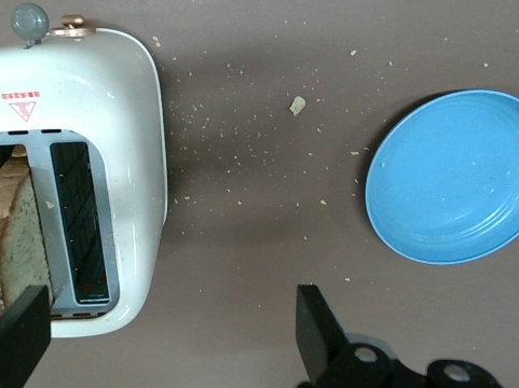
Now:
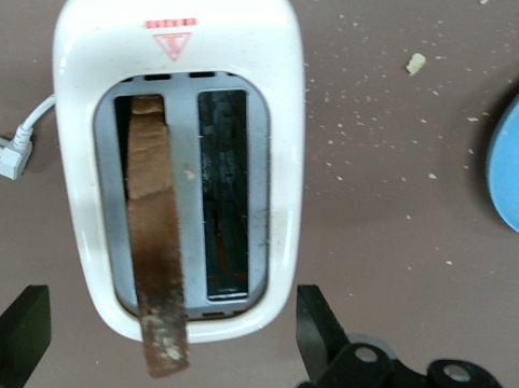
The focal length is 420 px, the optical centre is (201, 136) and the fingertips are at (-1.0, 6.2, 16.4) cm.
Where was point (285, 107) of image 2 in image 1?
[114, 155]
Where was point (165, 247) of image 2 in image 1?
out of view
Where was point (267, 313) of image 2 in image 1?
[123, 314]
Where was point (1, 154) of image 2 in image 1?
out of view
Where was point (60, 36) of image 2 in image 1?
out of view
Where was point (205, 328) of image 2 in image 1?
[73, 325]
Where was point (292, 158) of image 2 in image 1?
[126, 194]
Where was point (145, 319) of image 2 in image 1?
out of view
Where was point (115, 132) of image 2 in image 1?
out of view
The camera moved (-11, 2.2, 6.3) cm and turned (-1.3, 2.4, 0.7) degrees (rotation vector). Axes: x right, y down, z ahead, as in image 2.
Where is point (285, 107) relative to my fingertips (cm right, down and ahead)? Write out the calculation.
Match in image 1: (114, 155)
Lens distortion: small
Without the rotation = (114, 155) rotated by (1.3, -2.4, -0.7) degrees = (96, 147)
Shift in x = 96 - 285 = -189 px
Pixels from centre = 96 - 201 = -105 px
Depth = (focal length * move right - pixels from centre * move ahead) / shift = (420 * (-11) - (-105) * 6.3) / (-189) = (-4620 - (-661.5)) / (-189) = -3958.5 / (-189) = 20.9 cm
Right of the camera = (x - centre x) * depth / focal length = (285 - 201) * 20.9 / 420 = 4.2 cm
Down from the camera = (y - centre y) * depth / focal length = (107 - 136) * 20.9 / 420 = -1.4 cm
Offset = (right, down, depth) - fingertips = (4.2, -1.4, 20.9) - (-1.0, 6.2, 16.4) = (5.2, -7.6, 4.5) cm
Would the fingertips close on that exact spot? no
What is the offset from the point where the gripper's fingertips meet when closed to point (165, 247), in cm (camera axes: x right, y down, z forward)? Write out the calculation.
Match in image 1: out of view, so can't triangulate
Depth by eye: about 15.6 cm
Right of the camera = (x - centre x) * depth / focal length = (165 - 201) * 15.6 / 420 = -1.3 cm
Down from the camera = (y - centre y) * depth / focal length = (247 - 136) * 15.6 / 420 = 4.1 cm
Offset = (right, down, depth) - fingertips = (-1.3, 4.1, 15.6) - (-1.0, 6.2, 16.4) = (-0.3, -2.1, -0.8) cm
Would the fingertips close on that exact spot? no
